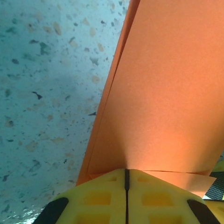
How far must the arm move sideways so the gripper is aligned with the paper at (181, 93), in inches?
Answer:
right by 1.1 inches
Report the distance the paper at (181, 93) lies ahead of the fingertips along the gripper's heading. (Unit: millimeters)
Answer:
around 20 millimeters
